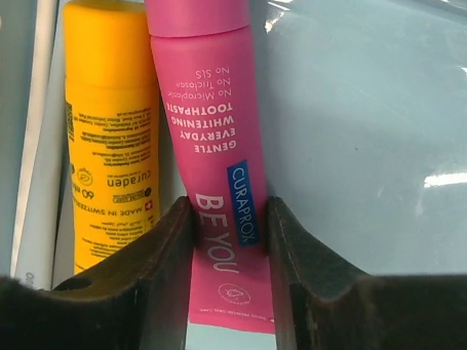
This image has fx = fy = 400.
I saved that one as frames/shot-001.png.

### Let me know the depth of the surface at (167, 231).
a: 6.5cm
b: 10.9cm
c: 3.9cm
b: 10.9cm

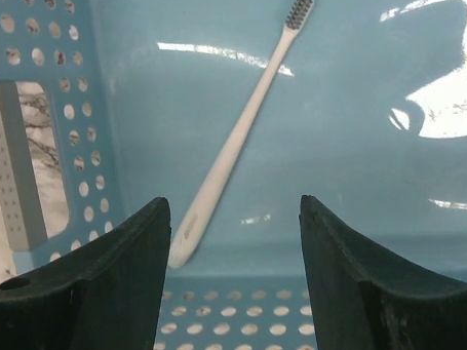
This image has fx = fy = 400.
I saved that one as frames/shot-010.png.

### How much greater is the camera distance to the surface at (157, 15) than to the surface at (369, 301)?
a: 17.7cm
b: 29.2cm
a: 17.7cm

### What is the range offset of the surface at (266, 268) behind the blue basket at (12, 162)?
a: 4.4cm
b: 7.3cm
b: 7.3cm

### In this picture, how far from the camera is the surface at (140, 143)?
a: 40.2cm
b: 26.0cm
b: 26.0cm

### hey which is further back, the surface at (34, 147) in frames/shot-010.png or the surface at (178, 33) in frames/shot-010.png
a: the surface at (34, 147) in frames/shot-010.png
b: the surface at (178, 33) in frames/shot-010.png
a: the surface at (34, 147) in frames/shot-010.png

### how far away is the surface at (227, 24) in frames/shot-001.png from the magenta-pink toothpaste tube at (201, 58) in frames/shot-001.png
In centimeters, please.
1.1cm.

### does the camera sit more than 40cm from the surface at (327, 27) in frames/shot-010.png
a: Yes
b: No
b: No

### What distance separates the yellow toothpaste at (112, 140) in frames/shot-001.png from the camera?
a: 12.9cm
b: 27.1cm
a: 12.9cm

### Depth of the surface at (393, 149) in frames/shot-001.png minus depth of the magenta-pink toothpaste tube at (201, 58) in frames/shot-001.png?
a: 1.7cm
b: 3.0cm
b: 3.0cm

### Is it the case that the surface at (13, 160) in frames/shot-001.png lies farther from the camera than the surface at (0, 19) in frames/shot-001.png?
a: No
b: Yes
b: Yes

